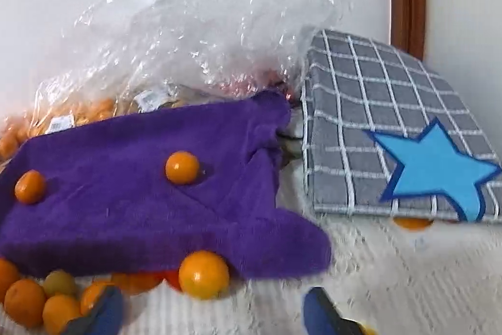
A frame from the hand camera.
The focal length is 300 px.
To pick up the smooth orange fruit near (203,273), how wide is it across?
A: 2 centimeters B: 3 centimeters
B
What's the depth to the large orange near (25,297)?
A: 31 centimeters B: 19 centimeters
B
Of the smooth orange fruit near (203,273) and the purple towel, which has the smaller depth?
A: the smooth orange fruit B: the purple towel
A
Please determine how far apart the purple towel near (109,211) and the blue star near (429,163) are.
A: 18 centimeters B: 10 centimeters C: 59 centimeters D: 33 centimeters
D
